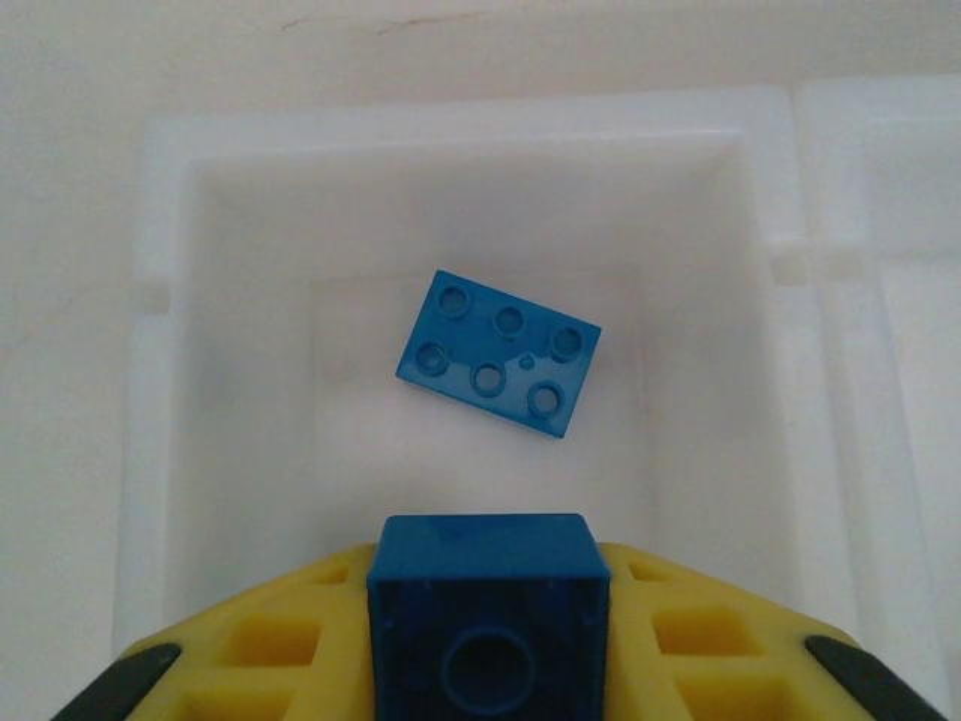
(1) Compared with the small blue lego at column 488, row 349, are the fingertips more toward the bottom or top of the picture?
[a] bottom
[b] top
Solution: a
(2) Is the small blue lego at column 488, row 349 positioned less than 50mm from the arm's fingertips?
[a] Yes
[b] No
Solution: b
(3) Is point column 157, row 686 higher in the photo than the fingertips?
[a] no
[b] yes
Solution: a
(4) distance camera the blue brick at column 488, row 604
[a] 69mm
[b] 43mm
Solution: a
